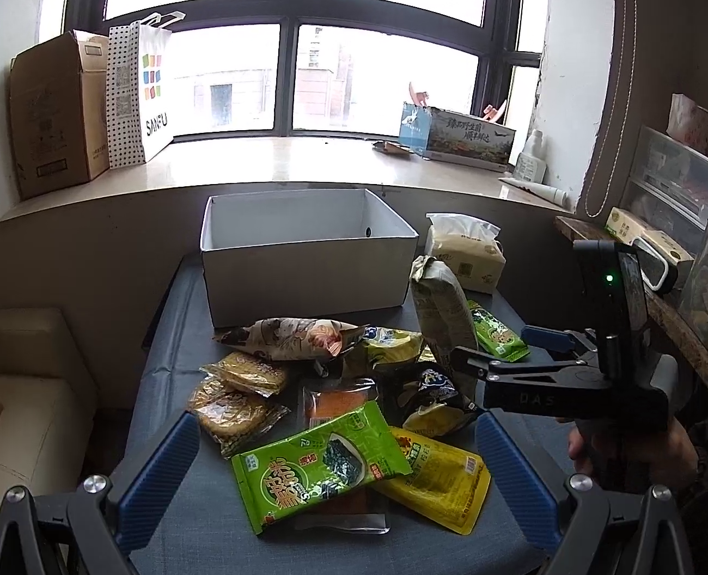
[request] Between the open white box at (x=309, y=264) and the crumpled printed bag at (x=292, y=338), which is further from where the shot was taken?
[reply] The open white box is the more distant one.
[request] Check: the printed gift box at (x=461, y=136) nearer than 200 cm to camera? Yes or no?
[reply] Yes.
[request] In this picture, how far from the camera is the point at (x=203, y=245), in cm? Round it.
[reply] About 39 cm from the camera.
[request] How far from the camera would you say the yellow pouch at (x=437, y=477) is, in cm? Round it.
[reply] The depth is 27 cm.
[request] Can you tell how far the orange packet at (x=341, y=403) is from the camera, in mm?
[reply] 316 mm, roughly.
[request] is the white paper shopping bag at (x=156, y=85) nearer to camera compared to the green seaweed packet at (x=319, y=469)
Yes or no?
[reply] No.
